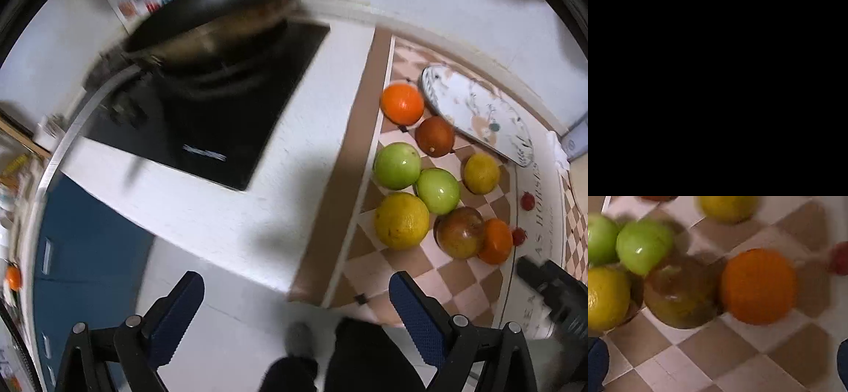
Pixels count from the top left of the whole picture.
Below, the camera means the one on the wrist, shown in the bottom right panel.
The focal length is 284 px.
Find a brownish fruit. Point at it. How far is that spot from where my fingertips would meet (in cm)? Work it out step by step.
Where the fingertips would meet: pixel (724, 337), depth ≈ 12.9 cm
Brownish fruit: pixel (681, 295), depth ≈ 20.4 cm
Forward = object depth - fingertip depth = 20.4 - 12.9 = 7.5 cm
Right of the fingertips ≈ -3.1 cm
Down from the fingertips ≈ -1.1 cm
Straight-line distance = √(forward² + right² + down²) = √(7.5² + (-3.1)² + (-1.1)²) = 8.2 cm
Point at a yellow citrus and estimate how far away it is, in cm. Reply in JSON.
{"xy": [600, 299], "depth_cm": 23.0}
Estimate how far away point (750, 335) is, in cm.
23.3
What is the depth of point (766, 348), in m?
0.225
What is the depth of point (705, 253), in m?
0.268
